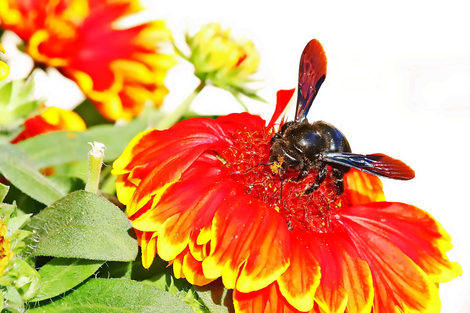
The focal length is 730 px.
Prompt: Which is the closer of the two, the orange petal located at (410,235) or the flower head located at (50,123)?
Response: I'd say the orange petal.

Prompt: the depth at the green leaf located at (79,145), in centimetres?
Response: Roughly 15.9 centimetres from the viewpoint.

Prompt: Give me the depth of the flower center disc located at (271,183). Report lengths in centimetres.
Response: I'd estimate 13.3 centimetres.

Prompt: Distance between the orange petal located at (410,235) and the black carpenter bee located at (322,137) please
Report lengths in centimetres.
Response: 2.5 centimetres

